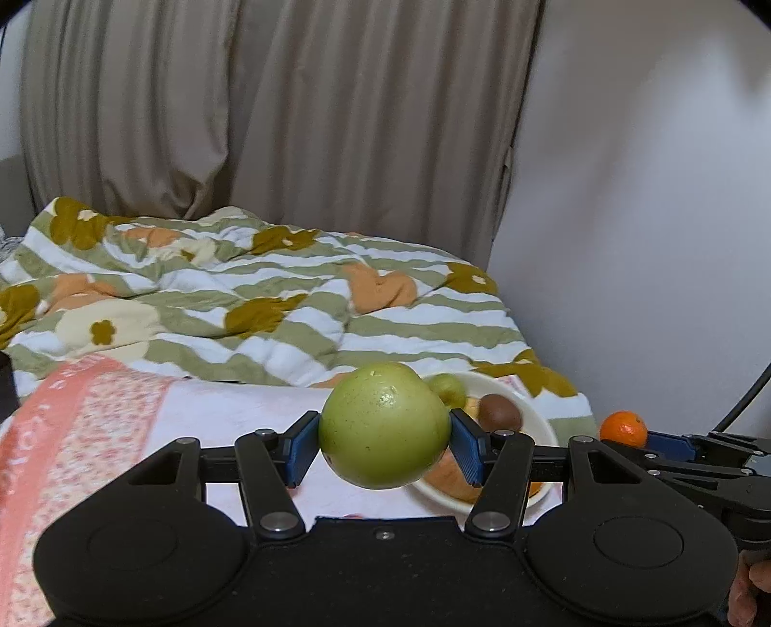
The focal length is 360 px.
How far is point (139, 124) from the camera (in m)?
0.914
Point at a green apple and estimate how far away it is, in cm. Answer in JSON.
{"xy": [382, 425], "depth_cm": 12.4}
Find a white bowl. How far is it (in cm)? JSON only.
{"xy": [535, 414], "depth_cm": 40.7}
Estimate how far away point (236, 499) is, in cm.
28.5
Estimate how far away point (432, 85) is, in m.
1.101
